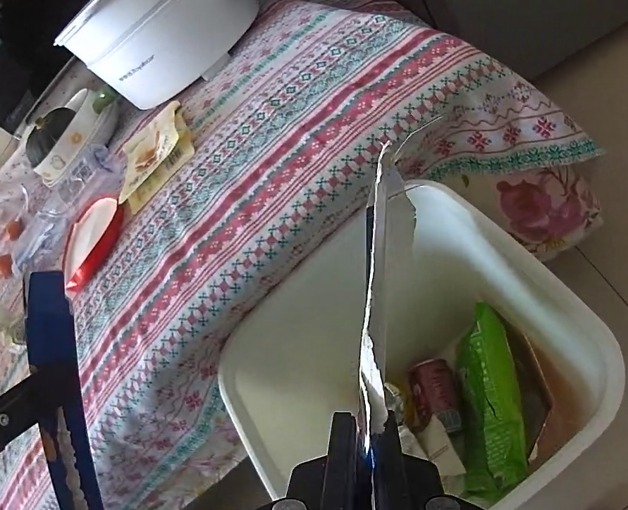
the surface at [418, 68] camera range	0.29 metres.
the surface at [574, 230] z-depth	0.37 metres.
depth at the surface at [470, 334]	0.39 metres.
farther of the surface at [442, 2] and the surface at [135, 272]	The surface at [442, 2].
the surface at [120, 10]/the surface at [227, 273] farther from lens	The surface at [120, 10].
